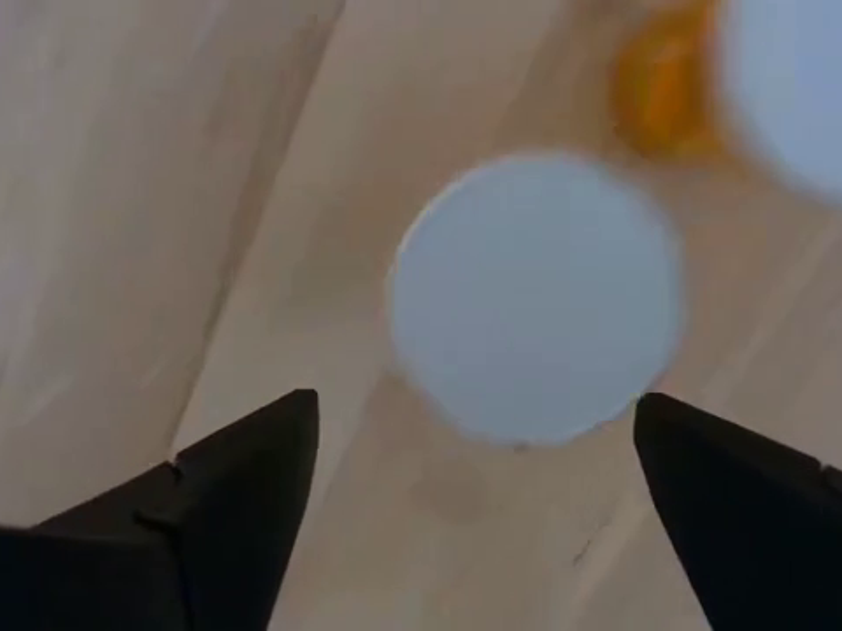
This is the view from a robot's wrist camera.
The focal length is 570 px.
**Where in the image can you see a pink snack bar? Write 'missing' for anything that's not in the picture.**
missing

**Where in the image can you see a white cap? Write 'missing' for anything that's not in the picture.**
(537, 293)

